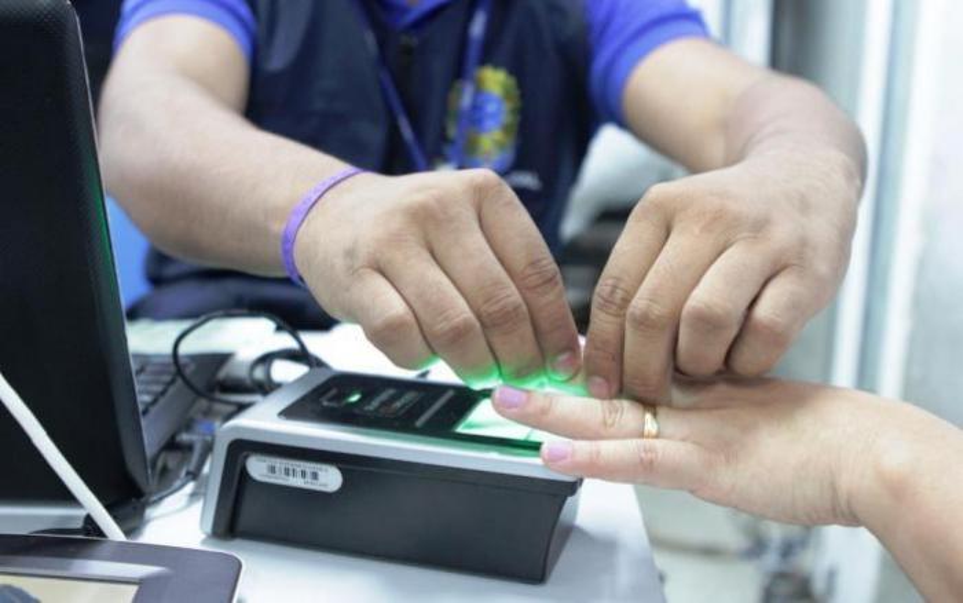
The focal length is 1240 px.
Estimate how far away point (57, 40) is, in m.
0.504
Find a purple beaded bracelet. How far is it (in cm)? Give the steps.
Location: (303, 215)
Endpoints: (285, 270), (348, 168)
Span in pixels = sqrt((348 - 285)^2 + (270 - 168)^2) = 120 px
Physical span ≈ 6.2 cm
Depth = focal length * physical span / span in pixels = 1240 * 6.2 / 120 = 64.1 cm
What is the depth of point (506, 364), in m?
0.619
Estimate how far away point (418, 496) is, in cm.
55.6
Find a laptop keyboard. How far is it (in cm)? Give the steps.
Location: (169, 393)
Endpoints: (147, 455), (194, 354)
Span in pixels = sqrt((194 - 147)^2 + (455 - 354)^2) = 111 px
Physical span ≈ 6.1 cm
Depth = focal length * physical span / span in pixels = 1240 * 6.1 / 111 = 68.1 cm
